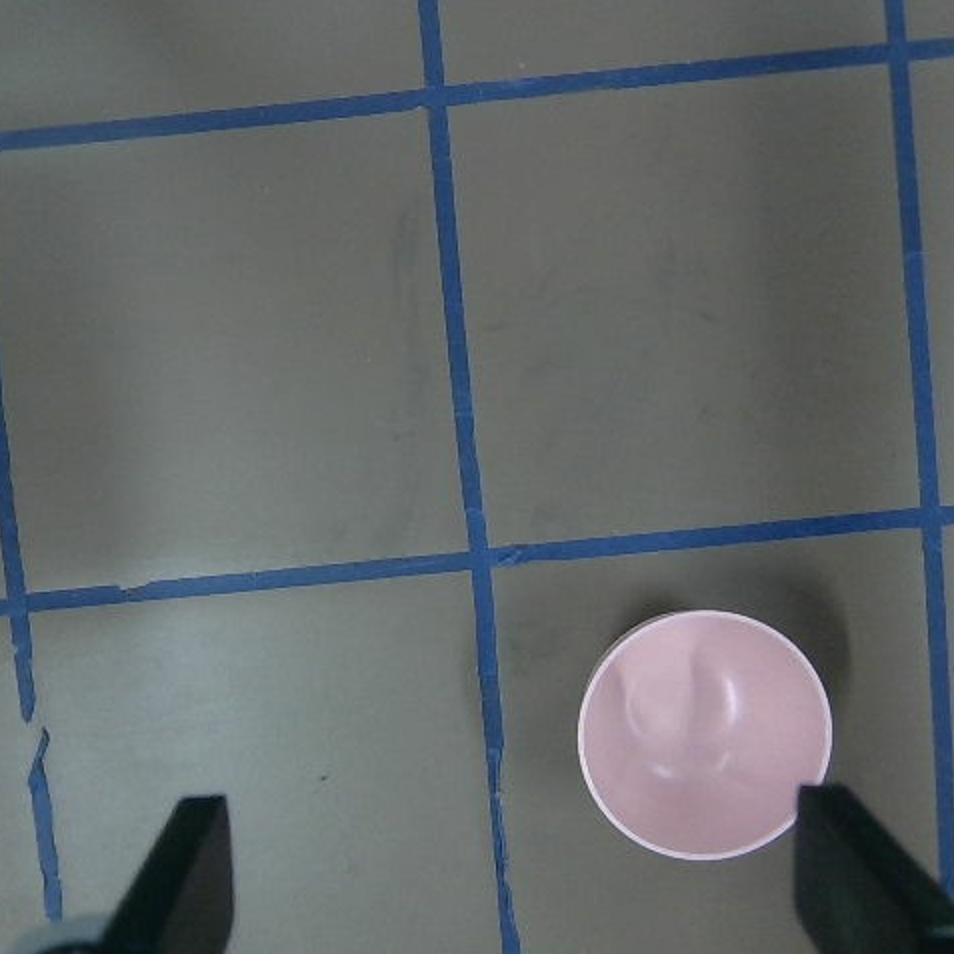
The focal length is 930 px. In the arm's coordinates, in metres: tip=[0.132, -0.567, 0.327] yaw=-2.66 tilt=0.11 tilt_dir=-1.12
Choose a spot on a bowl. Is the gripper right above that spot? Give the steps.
Bowl: at (703, 733)
Going straight down, the gripper lands at: (466, 588)
Gap right in the picture ~ 0.122 m
Gap up in the picture ~ -0.078 m
Picture right, in the arm's axes = (cos(yaw), sin(yaw)) = (cos(-2.66), sin(-2.66)) = (-0.886, -0.463)
Picture up, in the arm's axes = (-sin(yaw), cos(yaw)) = (0.463, -0.886)
Move = gap right * picture right + gap up * picture up = 0.122 * (-0.886, -0.463) + (-0.078) * (0.463, -0.886) = (-0.144, 0.013) m
Target = tip + move = (0.132, -0.567) + (-0.144, 0.013) = (-0.012, -0.554) m
Distance to move = sqrt((-0.144)**2 + 0.013**2) = 0.145 m
Lined up (within 0.02 m)? 0.145 >= 0.02, so no
